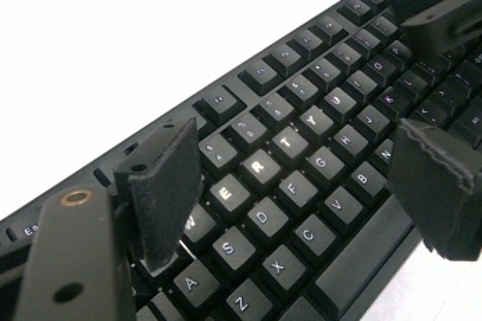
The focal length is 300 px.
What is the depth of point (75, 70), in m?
0.18
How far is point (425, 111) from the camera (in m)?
0.16
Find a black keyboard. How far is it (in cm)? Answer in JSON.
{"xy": [300, 239], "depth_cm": 12.5}
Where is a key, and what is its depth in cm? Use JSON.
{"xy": [341, 282], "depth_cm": 12.0}
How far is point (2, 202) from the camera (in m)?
0.14
